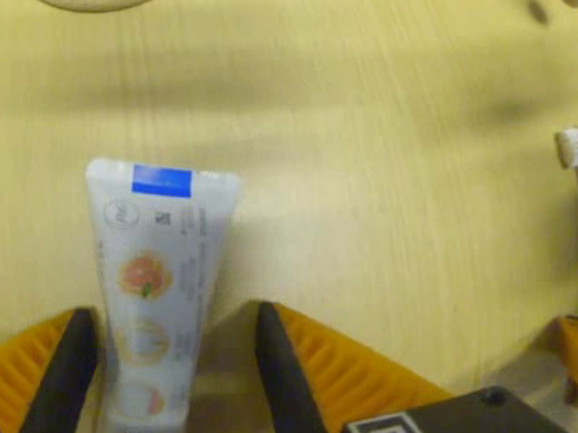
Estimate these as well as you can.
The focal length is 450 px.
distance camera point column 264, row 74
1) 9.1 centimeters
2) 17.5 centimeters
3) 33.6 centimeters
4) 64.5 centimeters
2)
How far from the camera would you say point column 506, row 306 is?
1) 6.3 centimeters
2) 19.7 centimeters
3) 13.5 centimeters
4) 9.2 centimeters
2)
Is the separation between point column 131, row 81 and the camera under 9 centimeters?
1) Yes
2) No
2)
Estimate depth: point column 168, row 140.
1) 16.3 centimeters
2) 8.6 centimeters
1)
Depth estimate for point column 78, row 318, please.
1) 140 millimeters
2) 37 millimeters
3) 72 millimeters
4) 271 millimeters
1)
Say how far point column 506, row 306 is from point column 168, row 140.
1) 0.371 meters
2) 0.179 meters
2)
